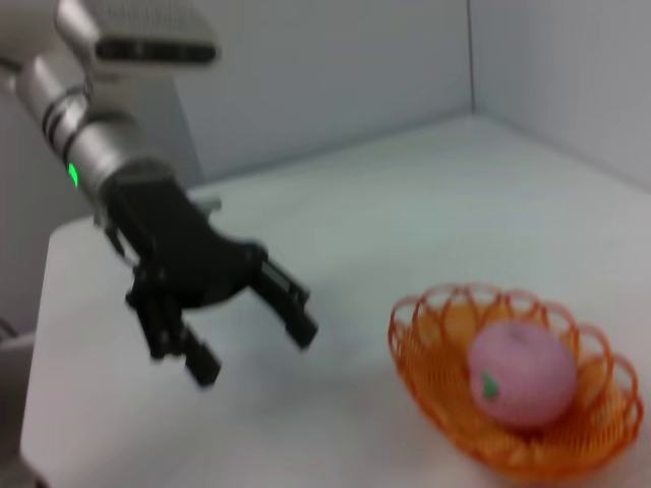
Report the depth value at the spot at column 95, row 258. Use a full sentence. In this image, the depth of the spot at column 95, row 258 is roughly 27in.
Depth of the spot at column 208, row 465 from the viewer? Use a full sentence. The depth at the spot at column 208, row 465 is 16in.
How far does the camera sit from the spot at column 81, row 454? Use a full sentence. Seen from the camera, the spot at column 81, row 454 lies at a depth of 17in.
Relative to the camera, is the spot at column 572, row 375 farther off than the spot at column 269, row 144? No.
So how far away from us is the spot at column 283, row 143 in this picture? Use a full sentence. The distance from the camera to the spot at column 283, row 143 comes out to 34in.
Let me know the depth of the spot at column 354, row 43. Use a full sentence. Along the camera's viewing axis, the spot at column 354, row 43 is 33in out.
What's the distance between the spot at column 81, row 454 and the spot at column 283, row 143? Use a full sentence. The actual distance between the spot at column 81, row 454 and the spot at column 283, row 143 is close to 21in.
